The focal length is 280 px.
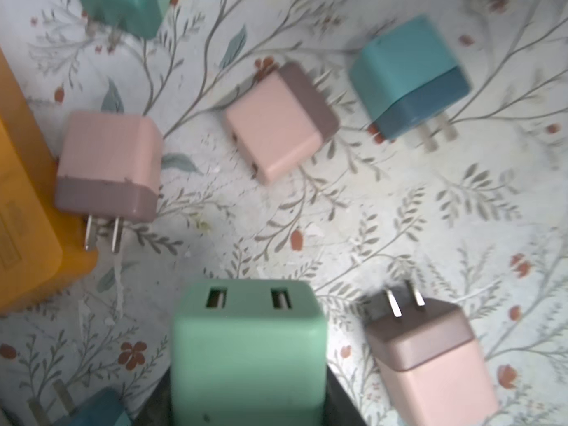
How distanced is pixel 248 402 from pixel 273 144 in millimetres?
99

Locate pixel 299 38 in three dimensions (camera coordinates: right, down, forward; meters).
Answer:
(0.008, -0.098, 0.170)

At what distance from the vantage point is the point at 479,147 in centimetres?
18.3

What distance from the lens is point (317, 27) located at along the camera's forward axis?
0.173m

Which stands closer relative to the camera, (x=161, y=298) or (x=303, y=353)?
(x=303, y=353)

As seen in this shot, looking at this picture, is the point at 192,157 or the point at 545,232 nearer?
the point at 192,157

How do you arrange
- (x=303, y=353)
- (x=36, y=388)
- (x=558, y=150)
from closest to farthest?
1. (x=303, y=353)
2. (x=36, y=388)
3. (x=558, y=150)

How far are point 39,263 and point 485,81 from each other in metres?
0.257

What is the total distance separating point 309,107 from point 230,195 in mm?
59

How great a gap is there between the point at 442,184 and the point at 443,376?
96mm

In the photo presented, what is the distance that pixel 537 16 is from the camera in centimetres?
20.1

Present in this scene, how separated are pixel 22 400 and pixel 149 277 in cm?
8.4

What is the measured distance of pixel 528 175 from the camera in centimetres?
18.6

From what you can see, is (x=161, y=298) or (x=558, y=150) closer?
(x=161, y=298)

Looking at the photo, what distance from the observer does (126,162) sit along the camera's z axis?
0.118 metres

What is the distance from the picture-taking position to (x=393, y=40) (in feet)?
0.494

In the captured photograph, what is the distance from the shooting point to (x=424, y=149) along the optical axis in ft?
0.579

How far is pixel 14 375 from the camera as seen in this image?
0.396 feet

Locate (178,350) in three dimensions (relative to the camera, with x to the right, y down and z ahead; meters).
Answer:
(-0.026, 0.032, 0.065)

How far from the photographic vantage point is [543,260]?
181mm

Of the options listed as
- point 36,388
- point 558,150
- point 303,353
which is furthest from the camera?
point 558,150

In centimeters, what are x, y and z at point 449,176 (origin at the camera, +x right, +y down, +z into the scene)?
(9.4, -2.0, 17.7)

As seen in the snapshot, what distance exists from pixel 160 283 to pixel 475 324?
0.572 feet
